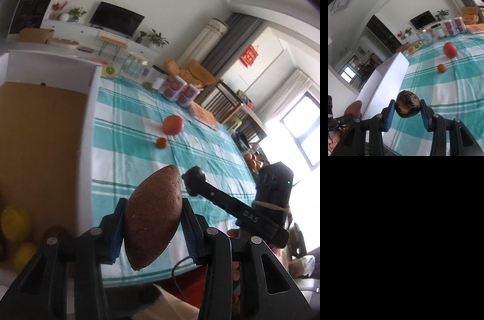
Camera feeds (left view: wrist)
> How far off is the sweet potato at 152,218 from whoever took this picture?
9.0cm
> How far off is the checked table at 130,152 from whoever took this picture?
35.4cm
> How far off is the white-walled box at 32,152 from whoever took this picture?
20.2cm
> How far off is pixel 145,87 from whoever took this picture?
63.7cm
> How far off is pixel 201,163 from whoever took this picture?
51.5cm
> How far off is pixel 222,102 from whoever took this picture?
229.1cm
